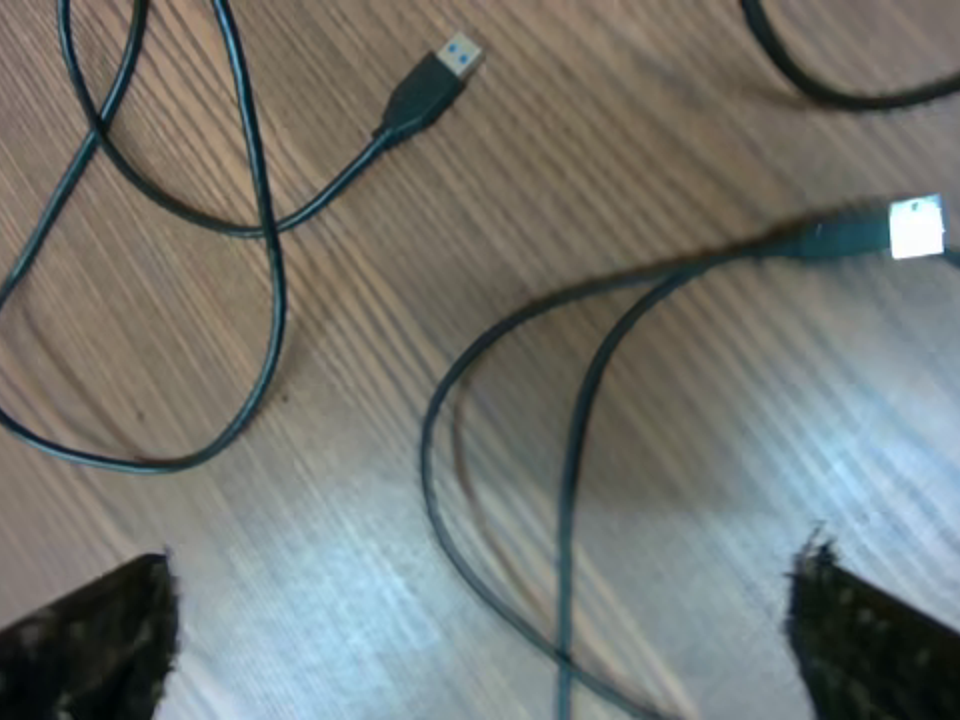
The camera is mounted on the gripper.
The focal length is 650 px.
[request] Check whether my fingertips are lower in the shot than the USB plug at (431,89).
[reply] Yes.
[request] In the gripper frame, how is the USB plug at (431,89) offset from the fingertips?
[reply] Left by 2.0 centimeters, up by 5.8 centimeters, forward by 17.7 centimeters.
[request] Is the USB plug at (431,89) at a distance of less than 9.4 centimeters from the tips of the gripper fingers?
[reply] No.
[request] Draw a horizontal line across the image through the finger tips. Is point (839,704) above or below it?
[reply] Below.
